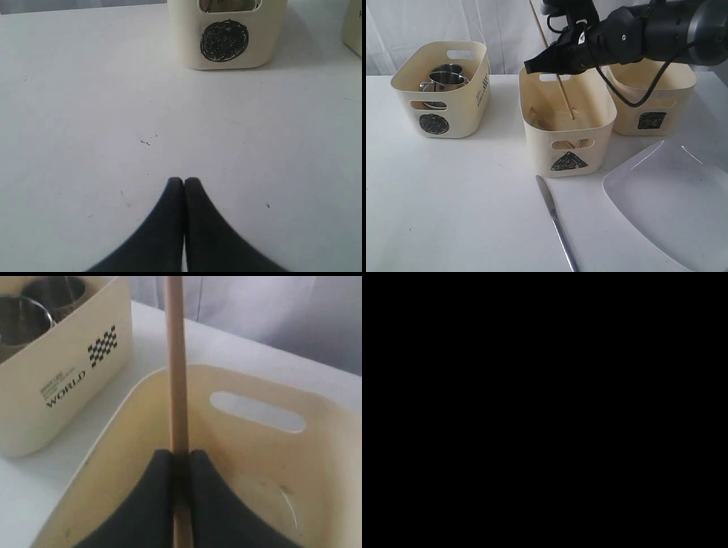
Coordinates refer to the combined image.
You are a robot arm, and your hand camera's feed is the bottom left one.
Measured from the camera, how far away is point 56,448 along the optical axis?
14.27 inches

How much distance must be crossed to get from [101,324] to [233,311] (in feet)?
0.831

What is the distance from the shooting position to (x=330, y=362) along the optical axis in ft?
1.628

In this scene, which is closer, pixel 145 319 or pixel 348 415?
pixel 348 415

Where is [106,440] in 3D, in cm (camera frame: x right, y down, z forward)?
(-5.2, 2.0, 23.1)

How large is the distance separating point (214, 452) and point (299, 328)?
26.0 centimetres

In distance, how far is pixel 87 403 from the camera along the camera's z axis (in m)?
0.390

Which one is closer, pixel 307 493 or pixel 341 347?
pixel 307 493

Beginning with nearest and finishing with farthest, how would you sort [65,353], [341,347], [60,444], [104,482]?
1. [104,482]
2. [65,353]
3. [60,444]
4. [341,347]

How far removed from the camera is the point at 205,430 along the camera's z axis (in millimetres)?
315

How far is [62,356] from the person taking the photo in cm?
29.9

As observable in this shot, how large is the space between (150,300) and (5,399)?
1.215ft

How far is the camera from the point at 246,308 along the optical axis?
0.496 metres

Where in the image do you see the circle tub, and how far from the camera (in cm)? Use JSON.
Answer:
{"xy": [31, 410], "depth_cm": 30.3}

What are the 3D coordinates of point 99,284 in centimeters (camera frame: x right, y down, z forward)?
(-10.2, -16.0, 40.3)

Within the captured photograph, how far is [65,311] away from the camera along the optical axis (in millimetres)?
377

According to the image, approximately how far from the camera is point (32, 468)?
0.351m

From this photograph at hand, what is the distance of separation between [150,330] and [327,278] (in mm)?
249
